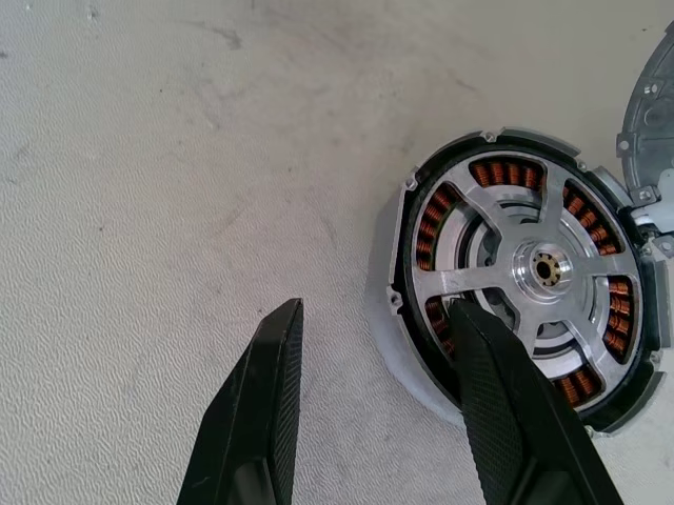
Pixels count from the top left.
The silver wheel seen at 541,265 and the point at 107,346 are 12 cm apart.
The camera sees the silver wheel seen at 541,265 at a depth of 12 cm.
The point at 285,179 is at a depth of 14 cm.
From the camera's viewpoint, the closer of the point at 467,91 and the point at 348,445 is the point at 348,445.
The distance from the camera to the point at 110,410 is 11 cm.
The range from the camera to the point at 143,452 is 11 cm.
